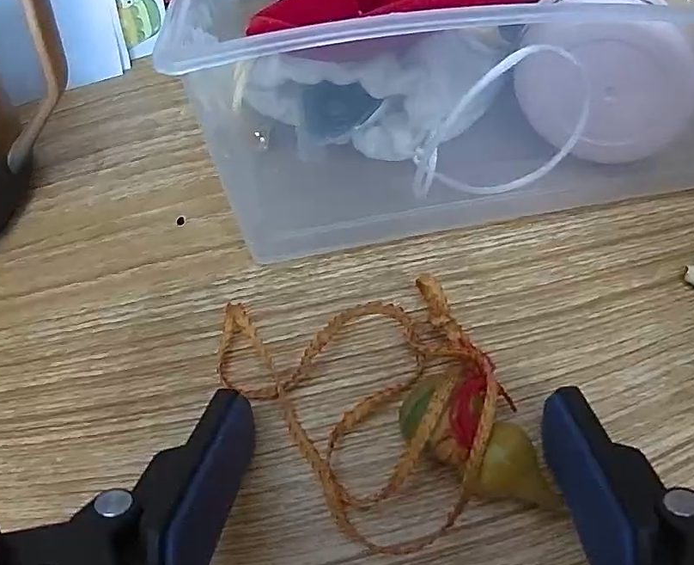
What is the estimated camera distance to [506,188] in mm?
147

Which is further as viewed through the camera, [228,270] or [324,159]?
[228,270]

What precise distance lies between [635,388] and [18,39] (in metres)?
0.30

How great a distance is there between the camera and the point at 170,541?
7.0cm

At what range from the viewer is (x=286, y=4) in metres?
0.13

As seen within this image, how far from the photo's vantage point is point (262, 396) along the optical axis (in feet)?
0.43

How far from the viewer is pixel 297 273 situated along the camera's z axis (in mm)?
154

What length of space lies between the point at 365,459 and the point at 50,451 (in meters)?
0.09

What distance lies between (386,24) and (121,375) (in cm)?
11.3

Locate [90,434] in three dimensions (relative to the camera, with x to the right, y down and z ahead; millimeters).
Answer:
(-70, 41, 128)

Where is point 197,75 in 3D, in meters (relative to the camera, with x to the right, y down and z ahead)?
(-0.031, -0.041, 0.099)

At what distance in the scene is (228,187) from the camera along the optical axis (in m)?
0.13

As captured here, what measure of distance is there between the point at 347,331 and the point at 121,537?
0.08 m

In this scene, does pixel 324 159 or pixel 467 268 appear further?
pixel 467 268

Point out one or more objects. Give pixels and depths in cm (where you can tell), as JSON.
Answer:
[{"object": "tangled orange cord", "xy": [365, 395]}, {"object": "pink round case", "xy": [606, 85], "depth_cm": 11.7}, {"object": "gourd pendant", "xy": [490, 457], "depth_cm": 10.5}]

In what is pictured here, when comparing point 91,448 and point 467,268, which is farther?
point 467,268

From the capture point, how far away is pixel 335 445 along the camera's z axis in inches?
4.84

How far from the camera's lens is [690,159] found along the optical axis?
0.15 metres
